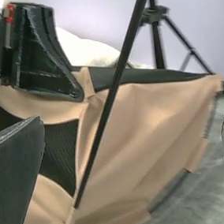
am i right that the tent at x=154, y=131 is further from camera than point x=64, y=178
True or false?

True.

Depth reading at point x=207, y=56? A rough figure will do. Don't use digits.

Eighty-four centimetres.

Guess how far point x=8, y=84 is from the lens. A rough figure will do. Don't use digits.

Thirty-eight centimetres.

